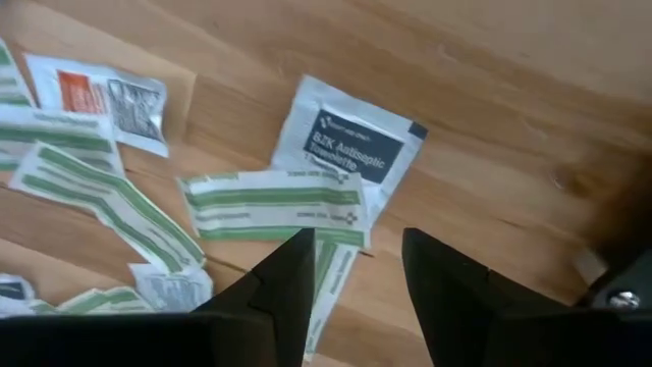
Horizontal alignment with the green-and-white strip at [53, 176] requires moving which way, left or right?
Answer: left
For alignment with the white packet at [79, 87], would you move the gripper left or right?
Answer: left
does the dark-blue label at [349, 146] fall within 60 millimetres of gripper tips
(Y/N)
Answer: Y
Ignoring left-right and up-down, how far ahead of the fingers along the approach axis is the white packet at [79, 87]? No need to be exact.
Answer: 43 millimetres
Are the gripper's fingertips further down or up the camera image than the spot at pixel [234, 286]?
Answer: up
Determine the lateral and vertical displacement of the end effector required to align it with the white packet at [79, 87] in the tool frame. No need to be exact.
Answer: left: 114 millimetres, up: 46 millimetres
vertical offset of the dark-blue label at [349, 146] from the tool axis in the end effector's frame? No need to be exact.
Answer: up: 24 millimetres
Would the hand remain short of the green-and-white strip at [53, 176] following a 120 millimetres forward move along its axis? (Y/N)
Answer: N
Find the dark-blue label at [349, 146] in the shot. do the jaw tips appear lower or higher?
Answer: lower
